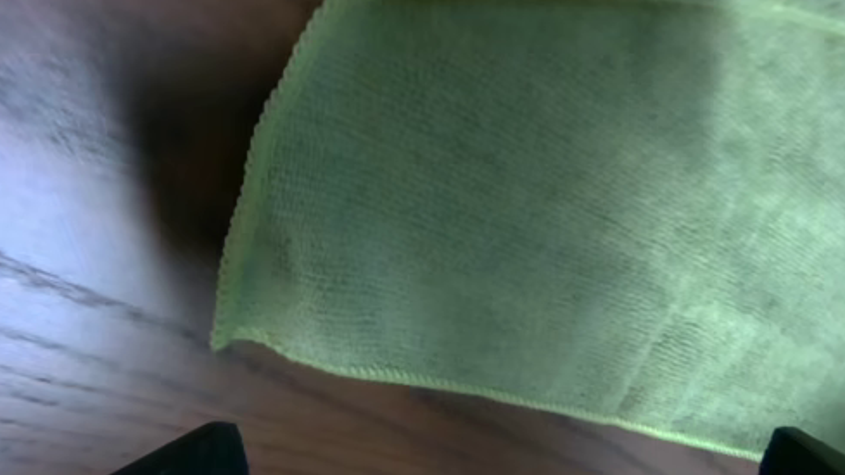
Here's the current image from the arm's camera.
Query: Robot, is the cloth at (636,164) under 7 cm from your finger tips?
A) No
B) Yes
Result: A)
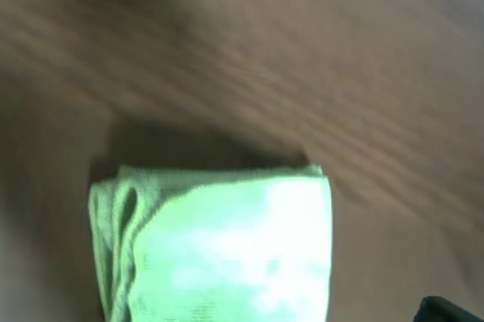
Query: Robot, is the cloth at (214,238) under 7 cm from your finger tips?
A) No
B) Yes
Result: A)
